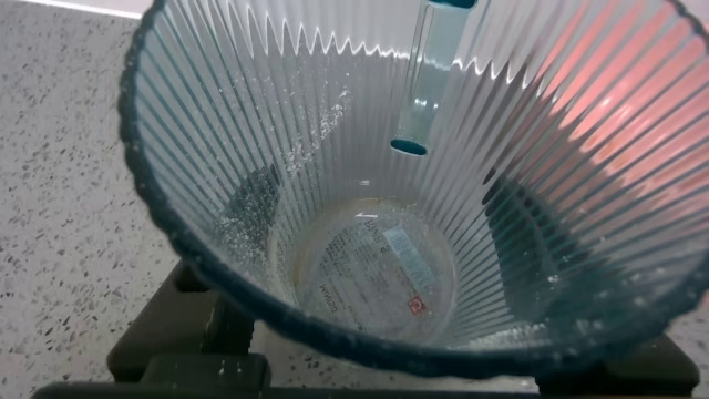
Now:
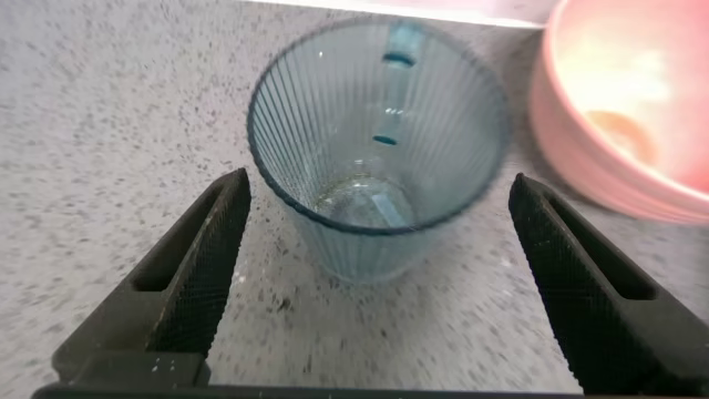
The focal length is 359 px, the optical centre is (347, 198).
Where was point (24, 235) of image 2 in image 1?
out of view
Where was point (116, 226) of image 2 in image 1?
[53, 278]
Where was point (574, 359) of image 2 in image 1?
on the gripper
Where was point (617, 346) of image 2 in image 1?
on the gripper
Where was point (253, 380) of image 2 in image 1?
out of view
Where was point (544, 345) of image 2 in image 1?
out of view
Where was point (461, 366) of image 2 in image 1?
out of view
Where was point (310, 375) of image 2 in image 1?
out of view
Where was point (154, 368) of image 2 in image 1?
on the gripper
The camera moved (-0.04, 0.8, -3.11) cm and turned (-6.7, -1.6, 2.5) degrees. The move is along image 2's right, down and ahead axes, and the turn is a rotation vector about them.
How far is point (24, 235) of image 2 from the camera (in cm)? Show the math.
Match in image 1: out of view, so can't triangulate
Depth ~ 21.4 cm
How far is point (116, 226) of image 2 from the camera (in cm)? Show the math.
Match in image 1: (53, 278)
Lens distortion: small
Without the rotation = (53, 278) rotated by (6.7, 1.6, -2.5) degrees = (78, 246)
Disparity in x = 78 - 116 = -38 px
Pixels from centre = 78 - 347 = -269 px
Depth = (focal length * move right - pixels from centre * move ahead) / disparity = (359 * (-0.04) - (-269) * (-3.11)) / (-38) = (-14.36 - 836.59) / (-38) = -850.95 / (-38) = 22.4 cm
